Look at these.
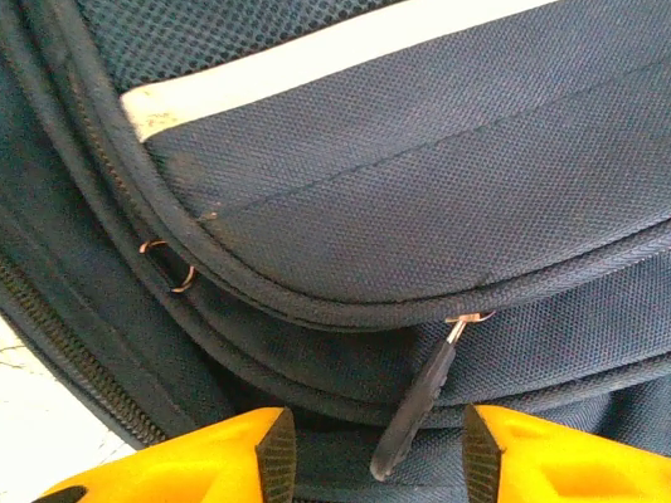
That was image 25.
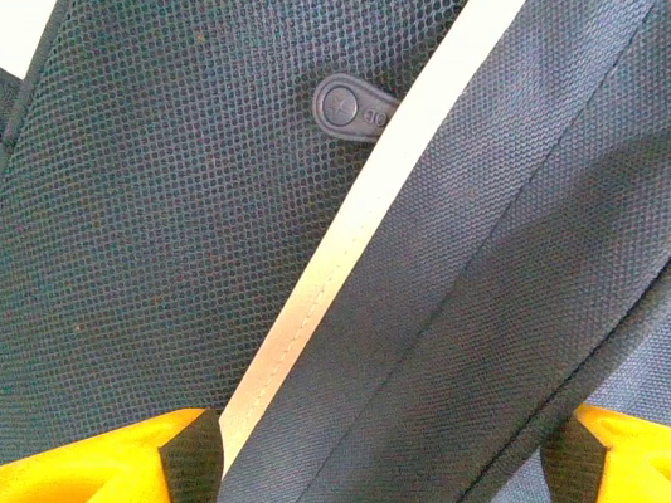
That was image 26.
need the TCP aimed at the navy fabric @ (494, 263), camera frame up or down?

up

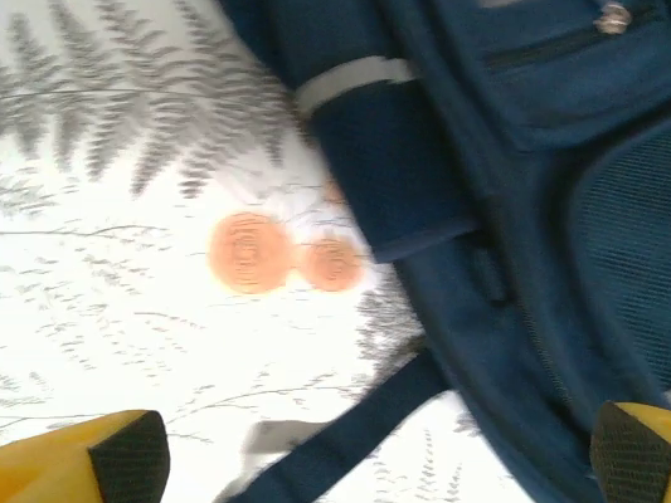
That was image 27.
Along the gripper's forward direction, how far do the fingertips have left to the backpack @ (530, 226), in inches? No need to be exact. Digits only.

5

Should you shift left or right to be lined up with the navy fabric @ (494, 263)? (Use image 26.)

right

